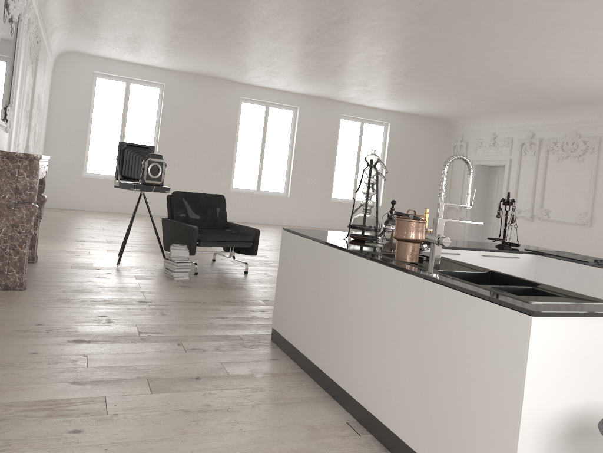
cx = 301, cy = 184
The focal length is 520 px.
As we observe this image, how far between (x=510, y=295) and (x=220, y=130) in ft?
41.6

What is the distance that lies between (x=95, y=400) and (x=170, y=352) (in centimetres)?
86

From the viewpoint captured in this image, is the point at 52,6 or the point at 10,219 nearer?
the point at 10,219

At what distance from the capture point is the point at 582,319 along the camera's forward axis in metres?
1.93

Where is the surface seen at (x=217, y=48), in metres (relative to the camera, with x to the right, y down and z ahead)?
(-1.73, -2.80, 10.73)

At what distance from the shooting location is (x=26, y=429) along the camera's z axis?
2.35 metres

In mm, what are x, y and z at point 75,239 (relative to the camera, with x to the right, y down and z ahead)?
(-3524, 845, 8101)

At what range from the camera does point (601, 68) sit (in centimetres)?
906

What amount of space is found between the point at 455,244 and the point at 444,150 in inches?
531

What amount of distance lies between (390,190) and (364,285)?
13797 mm

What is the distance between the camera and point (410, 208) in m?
16.8

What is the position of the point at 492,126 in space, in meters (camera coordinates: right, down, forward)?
(5.62, -1.71, 15.30)

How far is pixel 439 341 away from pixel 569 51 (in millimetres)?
7614

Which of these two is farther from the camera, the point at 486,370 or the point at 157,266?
the point at 157,266

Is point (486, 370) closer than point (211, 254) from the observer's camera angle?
Yes

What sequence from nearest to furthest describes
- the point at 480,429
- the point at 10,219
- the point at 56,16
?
the point at 480,429 < the point at 10,219 < the point at 56,16

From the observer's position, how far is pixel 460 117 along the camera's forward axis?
632 inches

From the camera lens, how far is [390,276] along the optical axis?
2.66 m

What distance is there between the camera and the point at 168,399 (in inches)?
111

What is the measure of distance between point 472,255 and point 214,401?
230 cm

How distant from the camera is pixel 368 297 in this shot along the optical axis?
2.83 meters

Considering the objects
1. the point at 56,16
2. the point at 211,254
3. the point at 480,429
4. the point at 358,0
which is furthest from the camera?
the point at 56,16

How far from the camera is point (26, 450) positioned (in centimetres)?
219
